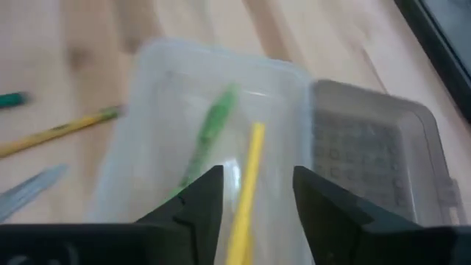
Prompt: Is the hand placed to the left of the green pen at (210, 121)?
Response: No

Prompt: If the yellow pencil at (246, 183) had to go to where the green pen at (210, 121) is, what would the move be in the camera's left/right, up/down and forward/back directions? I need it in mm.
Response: 29 mm left, 48 mm up, 11 mm forward

